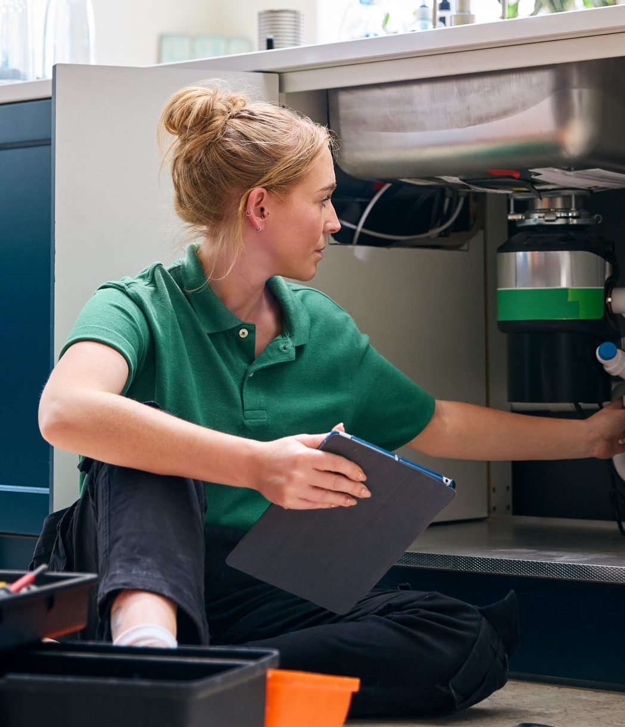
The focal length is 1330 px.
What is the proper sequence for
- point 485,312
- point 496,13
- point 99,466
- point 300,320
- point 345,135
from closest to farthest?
1. point 99,466
2. point 300,320
3. point 345,135
4. point 485,312
5. point 496,13

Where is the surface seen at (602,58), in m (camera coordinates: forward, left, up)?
(1.75, -0.38, 0.40)

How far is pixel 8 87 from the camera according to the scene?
2.17 meters

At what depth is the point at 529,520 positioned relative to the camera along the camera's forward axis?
232 cm

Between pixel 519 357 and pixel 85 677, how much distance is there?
1170mm

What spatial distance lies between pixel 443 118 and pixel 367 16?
107 centimetres

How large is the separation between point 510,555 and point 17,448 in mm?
819

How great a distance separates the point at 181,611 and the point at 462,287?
1148 mm

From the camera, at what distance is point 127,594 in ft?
4.22

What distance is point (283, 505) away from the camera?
1350mm

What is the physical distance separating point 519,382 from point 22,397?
0.79 m

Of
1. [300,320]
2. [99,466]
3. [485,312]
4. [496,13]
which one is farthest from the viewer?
[496,13]

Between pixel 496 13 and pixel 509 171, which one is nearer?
pixel 509 171

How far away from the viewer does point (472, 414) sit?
183 centimetres

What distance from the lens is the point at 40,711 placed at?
944 millimetres

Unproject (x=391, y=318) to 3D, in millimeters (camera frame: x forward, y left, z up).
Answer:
(2190, -130, 74)

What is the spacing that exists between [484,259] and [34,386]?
83 cm

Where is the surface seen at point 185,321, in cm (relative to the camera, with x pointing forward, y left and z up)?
(161, 15, 5)

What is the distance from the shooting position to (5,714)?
951 millimetres

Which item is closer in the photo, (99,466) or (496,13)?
(99,466)

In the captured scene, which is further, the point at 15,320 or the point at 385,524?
the point at 15,320

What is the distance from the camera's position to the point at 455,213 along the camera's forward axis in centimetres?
233

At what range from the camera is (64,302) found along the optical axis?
74.0 inches
